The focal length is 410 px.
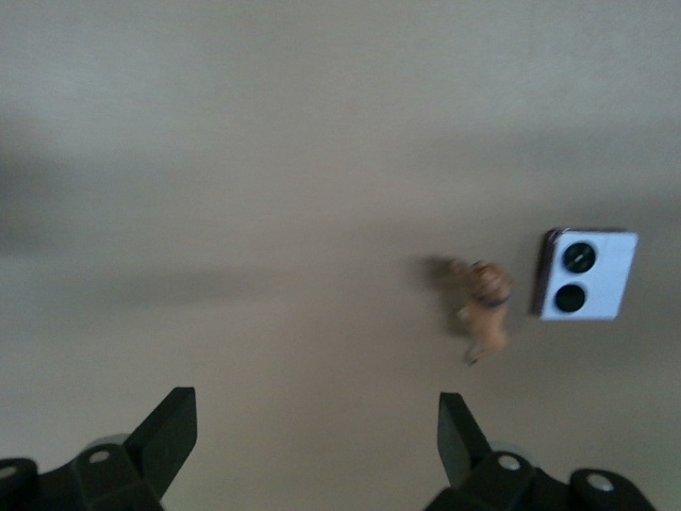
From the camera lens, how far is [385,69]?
319mm

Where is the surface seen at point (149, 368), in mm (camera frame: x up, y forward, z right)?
(-106, 399, -189)

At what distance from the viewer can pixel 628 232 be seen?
14.37 inches

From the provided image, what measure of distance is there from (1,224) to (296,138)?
26.1 cm

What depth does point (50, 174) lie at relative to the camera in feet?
1.099

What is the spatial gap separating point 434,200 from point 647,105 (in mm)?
189

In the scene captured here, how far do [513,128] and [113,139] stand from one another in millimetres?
325

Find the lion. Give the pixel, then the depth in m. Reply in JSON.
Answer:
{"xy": [484, 303], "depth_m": 0.320}

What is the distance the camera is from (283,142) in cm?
33.4

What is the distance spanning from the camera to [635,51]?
12.69 inches

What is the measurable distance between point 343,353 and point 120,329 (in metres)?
0.211

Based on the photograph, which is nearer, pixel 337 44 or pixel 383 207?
pixel 337 44

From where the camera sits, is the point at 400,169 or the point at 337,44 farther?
the point at 400,169

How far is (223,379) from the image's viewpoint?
406 mm

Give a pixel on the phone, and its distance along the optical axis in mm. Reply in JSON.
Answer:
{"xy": [587, 274], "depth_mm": 366}

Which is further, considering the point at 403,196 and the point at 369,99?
the point at 403,196

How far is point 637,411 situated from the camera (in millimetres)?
439

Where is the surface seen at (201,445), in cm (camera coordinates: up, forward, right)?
(-19.5, 43.1, -15.0)

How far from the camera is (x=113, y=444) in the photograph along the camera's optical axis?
0.111 metres
